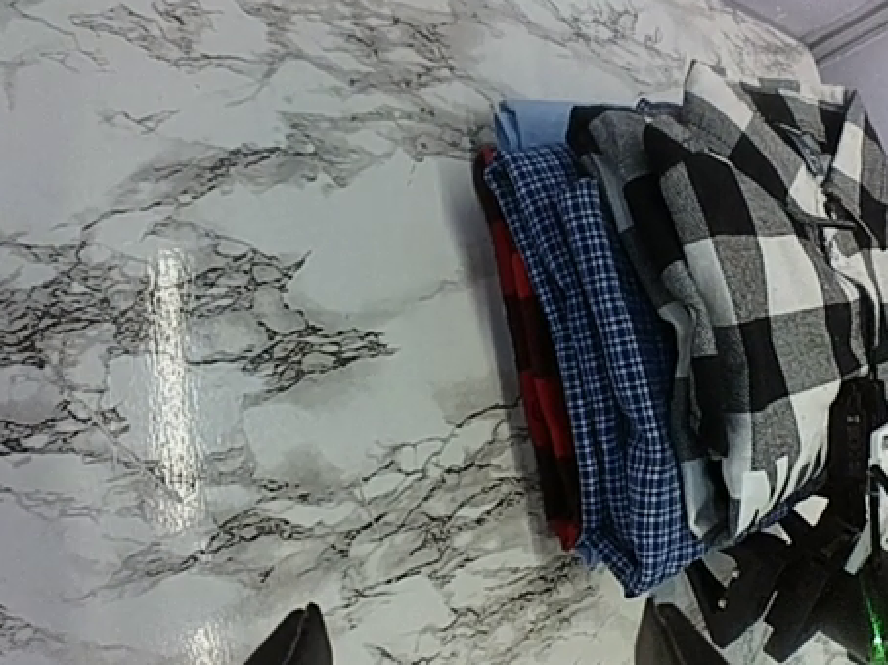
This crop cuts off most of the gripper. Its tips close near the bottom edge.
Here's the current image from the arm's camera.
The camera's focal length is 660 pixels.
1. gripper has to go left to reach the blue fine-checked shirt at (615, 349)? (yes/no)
No
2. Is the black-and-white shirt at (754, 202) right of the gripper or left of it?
Right
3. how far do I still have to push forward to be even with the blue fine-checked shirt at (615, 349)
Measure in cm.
16.4cm
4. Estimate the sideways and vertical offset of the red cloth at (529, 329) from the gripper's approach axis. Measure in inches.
Right 0.9in; down 2.3in
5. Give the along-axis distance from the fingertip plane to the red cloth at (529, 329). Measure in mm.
221mm
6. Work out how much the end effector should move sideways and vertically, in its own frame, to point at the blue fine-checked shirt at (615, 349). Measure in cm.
Right 5.3cm; down 3.9cm
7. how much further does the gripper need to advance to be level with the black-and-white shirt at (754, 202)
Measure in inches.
7.6in
